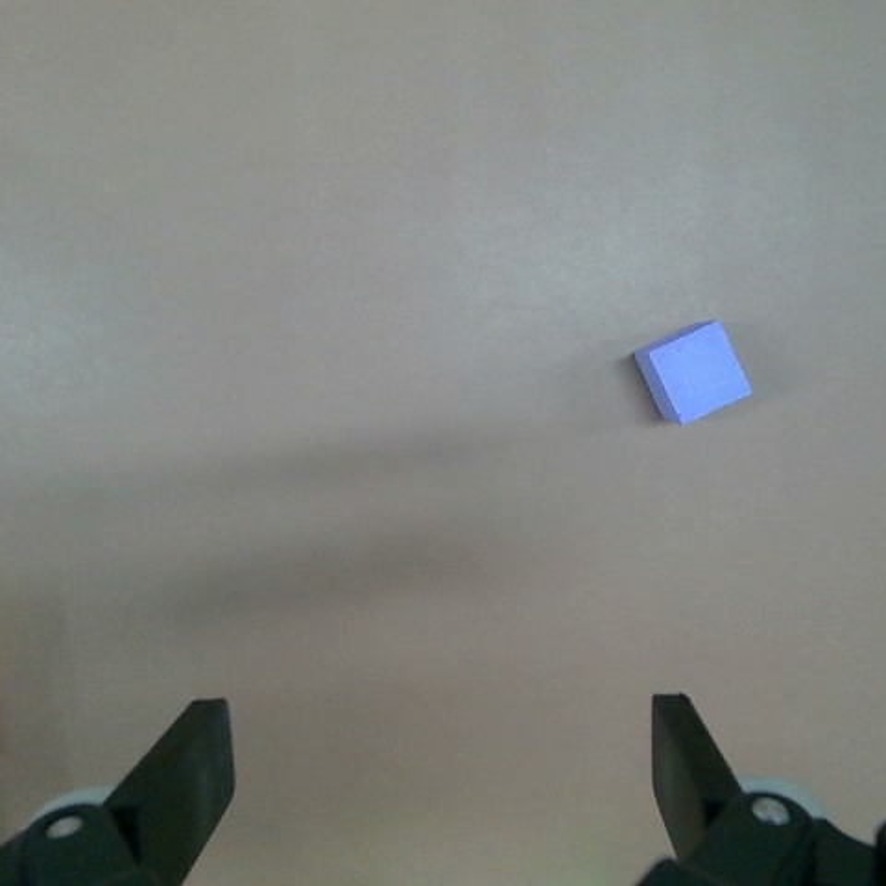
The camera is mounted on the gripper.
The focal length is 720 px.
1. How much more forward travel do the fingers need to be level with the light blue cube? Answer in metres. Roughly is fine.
roughly 0.38 m
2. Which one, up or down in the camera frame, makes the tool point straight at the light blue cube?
up
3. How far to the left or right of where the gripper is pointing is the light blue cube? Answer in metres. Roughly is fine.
0.16 m right
